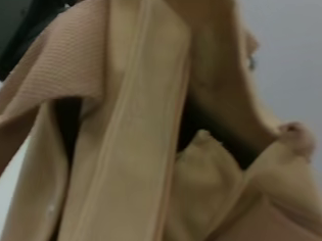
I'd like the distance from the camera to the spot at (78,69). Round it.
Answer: 24 cm
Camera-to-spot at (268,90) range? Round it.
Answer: 73 cm
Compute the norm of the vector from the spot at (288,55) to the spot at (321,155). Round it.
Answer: 12 cm
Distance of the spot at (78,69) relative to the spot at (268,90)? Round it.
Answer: 51 cm
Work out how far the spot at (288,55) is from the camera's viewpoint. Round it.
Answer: 70 cm
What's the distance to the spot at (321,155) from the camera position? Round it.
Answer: 69 cm
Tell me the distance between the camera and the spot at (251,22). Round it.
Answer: 73 cm
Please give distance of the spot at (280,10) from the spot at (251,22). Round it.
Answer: 5 cm
